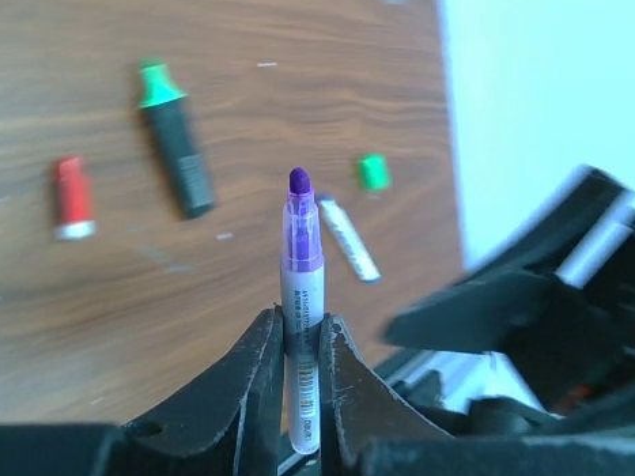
the point at column 521, row 120 to the point at column 2, row 318 dist (centimetres):
65.7
the point at column 352, row 125 depth from viewpoint (centimetres):
50.7
the point at column 291, row 382 depth value (centimetres):
15.5
the point at column 291, row 382–the point at column 329, row 133 distance (centimetres):
34.9
the point at column 329, row 133 depth (from camera) (centimetres):
47.6
the point at column 521, row 120 distance from viewpoint (centimetres):
71.1
measured distance the point at column 49, row 150 to the point at column 352, row 125 (centimetres):
29.6
